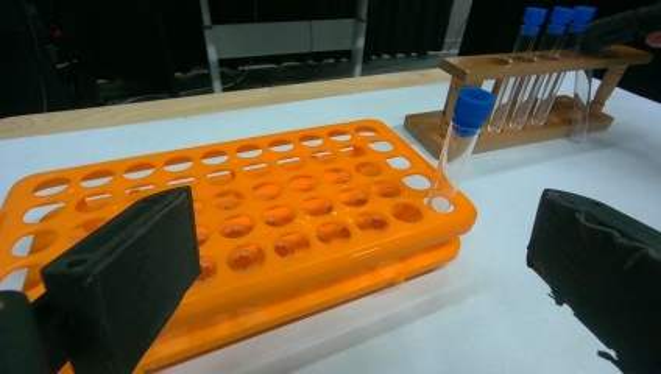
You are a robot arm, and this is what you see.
### For the orange plastic rack at (320,229) to end up at the wooden rack at (471,69), does it shift right or left?
Right.

### In comparison with the blue cap at (476,98), is the orange plastic rack at (320,229) positioned left or right in the photo?
Left.

### With the camera as the reference point, is the blue cap at (476,98) closer or farther than the wooden rack at (471,69)?
Closer.

